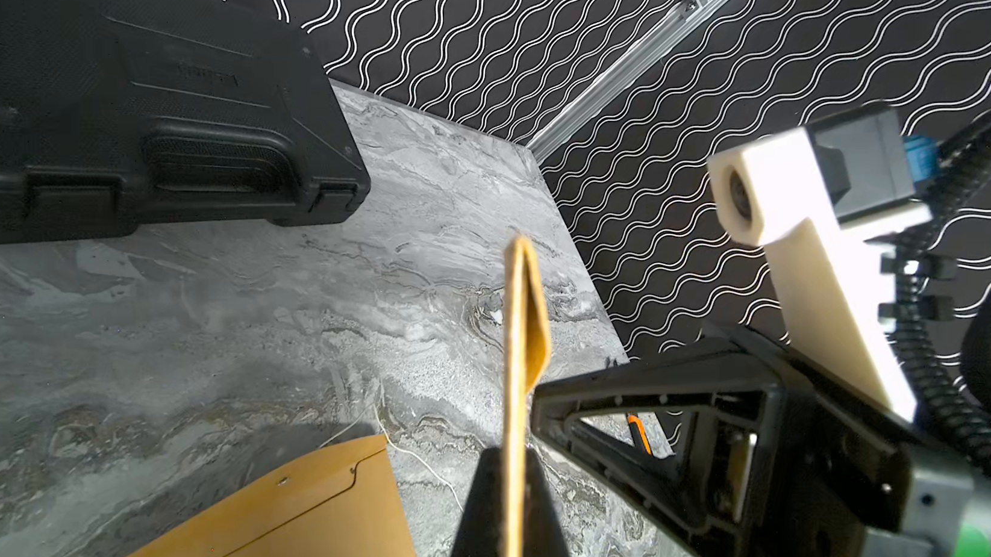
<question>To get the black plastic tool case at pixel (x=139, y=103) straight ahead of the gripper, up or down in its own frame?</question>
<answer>Up.</answer>
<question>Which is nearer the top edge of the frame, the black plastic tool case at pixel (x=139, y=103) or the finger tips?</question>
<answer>The black plastic tool case at pixel (x=139, y=103).</answer>
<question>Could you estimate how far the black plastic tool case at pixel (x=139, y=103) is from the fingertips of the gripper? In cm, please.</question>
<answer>About 30.4 cm.</answer>
